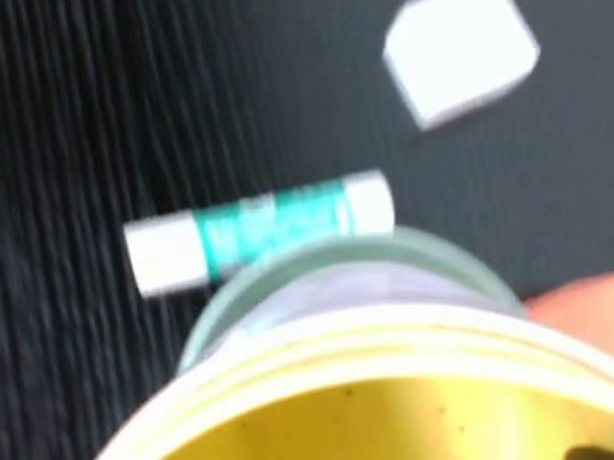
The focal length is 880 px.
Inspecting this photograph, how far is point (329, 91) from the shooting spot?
0.292m

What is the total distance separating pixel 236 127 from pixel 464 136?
0.077 meters

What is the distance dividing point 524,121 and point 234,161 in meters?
0.101

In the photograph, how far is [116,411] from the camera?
0.261 meters

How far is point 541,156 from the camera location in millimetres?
305

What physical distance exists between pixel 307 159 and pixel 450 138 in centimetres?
5.0

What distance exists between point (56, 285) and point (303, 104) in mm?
97

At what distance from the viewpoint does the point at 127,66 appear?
0.917ft

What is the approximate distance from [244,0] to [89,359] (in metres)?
0.126

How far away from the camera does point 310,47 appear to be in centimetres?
29.3

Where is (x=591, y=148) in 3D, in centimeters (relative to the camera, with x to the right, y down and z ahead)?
(9.7, -2.8, 30.9)

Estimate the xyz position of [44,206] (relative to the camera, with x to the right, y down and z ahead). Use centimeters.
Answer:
(-8.0, -0.7, 26.7)

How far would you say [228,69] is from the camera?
28.6 cm

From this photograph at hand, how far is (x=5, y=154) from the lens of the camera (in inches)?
10.53

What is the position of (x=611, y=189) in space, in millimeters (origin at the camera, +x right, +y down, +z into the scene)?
(104, -14, 308)

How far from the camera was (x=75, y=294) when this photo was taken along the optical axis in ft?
0.867

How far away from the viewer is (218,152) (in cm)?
28.1

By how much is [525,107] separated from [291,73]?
82 mm
